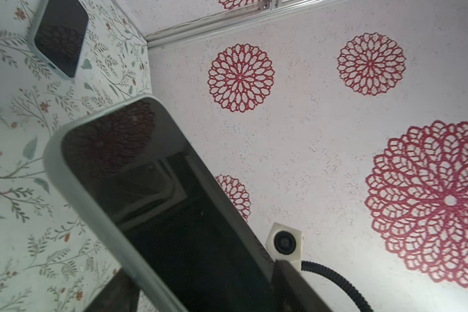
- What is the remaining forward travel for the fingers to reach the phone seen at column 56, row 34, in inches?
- 12.2 in.
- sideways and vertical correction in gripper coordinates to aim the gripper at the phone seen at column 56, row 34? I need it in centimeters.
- 22.1 cm left, 8.3 cm up.
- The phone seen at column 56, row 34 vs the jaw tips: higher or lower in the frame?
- Higher.
